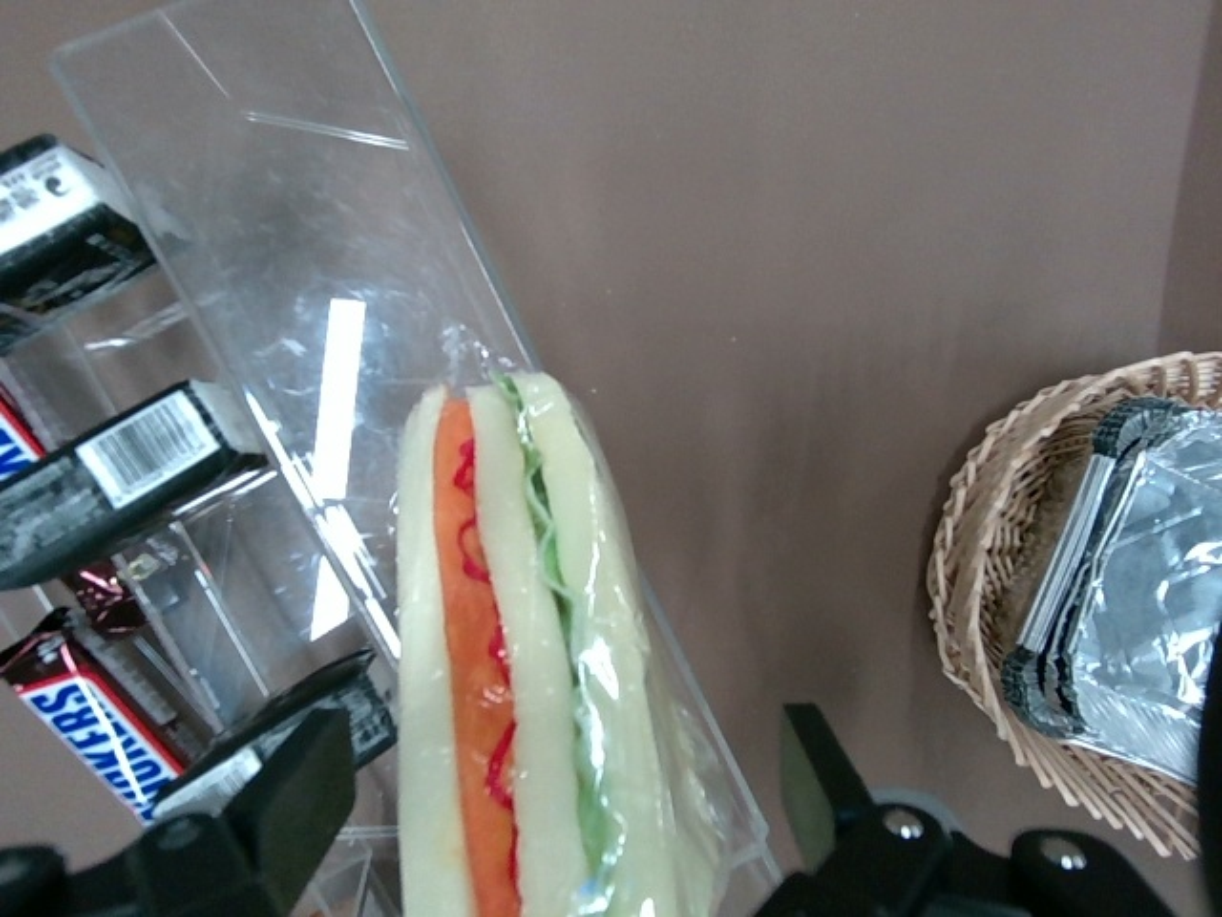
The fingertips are 21 cm off the table.
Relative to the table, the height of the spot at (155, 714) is 4 cm.
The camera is 36 cm above the table.
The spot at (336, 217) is 14 cm above the table.
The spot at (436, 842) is 23 cm above the table.
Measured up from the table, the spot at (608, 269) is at 0 cm.
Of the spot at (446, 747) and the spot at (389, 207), the spot at (389, 207) is lower.
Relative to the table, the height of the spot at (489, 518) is 19 cm.
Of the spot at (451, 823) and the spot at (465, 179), the spot at (465, 179) is lower.
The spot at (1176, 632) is 5 cm above the table.
